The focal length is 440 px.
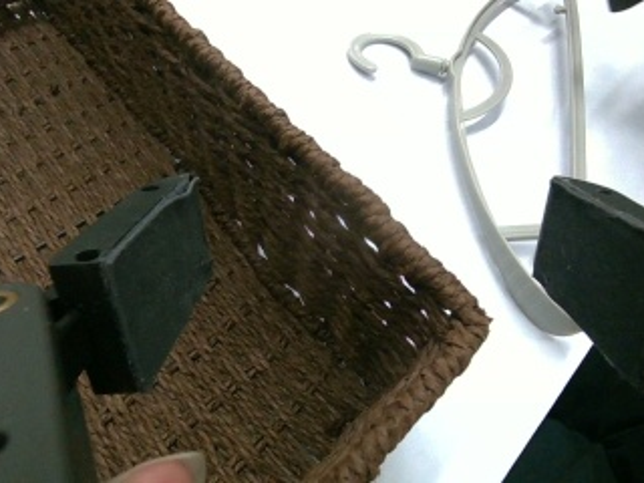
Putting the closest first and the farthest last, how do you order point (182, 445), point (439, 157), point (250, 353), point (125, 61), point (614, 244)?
point (614, 244), point (182, 445), point (250, 353), point (125, 61), point (439, 157)

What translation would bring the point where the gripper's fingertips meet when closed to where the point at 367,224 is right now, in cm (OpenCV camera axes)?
(0.3, -0.1, 2.9)

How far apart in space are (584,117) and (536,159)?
0.255 feet

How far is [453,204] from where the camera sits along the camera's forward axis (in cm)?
29.3

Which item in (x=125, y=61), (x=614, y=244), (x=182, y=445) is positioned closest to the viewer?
(x=614, y=244)

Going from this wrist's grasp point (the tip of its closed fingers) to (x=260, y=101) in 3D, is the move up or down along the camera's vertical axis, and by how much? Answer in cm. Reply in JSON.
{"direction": "up", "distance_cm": 4.5}

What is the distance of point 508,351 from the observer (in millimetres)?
243

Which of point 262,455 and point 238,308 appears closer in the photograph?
point 262,455

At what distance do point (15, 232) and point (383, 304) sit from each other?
21.0 centimetres

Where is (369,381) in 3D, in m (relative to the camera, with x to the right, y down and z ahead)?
(0.024, 0.069, 0.216)

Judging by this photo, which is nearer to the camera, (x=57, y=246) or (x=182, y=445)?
(x=182, y=445)

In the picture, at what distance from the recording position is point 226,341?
0.228m

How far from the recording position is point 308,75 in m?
0.343

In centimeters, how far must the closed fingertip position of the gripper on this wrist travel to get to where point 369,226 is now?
2.9

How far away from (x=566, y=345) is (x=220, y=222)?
21.7 centimetres

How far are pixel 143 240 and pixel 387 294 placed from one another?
0.092 m

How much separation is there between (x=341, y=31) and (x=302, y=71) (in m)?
0.067

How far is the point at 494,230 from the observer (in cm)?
28.0

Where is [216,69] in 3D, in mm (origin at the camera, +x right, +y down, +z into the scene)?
(-39, -64, 164)

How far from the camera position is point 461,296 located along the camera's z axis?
122 millimetres

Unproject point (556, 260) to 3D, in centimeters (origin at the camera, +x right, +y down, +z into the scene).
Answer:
(5.3, 0.4, 9.5)

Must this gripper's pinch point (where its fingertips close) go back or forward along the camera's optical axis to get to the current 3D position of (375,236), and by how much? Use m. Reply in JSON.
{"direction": "forward", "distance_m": 0.029}

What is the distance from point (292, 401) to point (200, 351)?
0.053m

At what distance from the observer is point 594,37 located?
42.3 cm

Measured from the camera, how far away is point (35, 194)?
10.25 inches

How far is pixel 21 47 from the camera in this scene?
1.042ft

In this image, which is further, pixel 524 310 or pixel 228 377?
pixel 524 310
